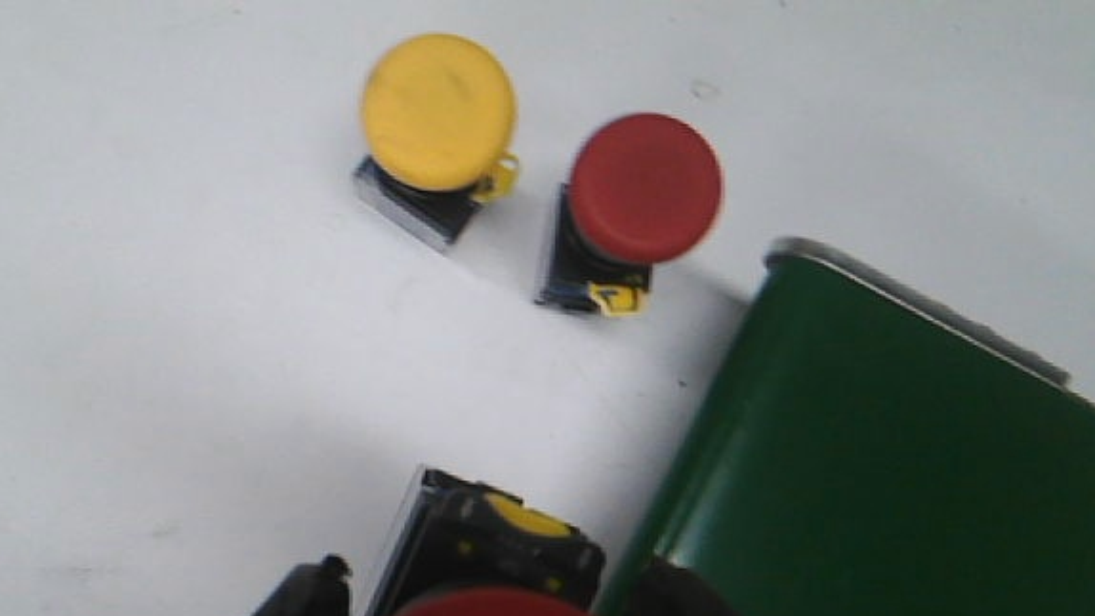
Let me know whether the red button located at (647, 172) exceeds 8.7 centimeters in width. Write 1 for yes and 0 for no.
0
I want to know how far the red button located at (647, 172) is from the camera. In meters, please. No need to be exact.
roughly 0.23 meters
